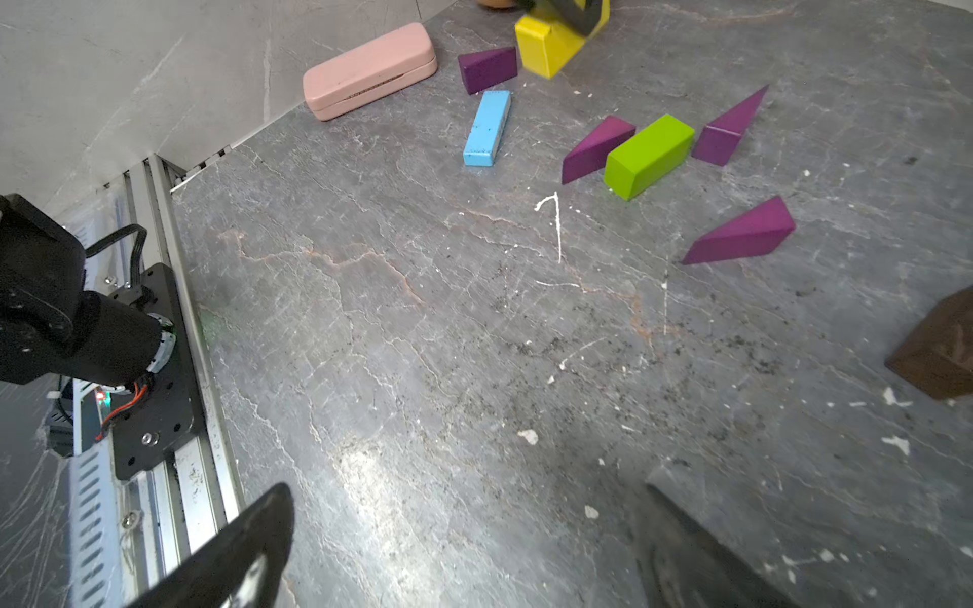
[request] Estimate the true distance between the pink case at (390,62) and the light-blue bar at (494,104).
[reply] 14.6 cm
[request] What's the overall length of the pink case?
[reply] 16.0 cm
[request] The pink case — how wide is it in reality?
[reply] 6.8 cm
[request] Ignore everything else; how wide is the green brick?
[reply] 3.8 cm
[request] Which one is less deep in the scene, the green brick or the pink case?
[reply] the green brick
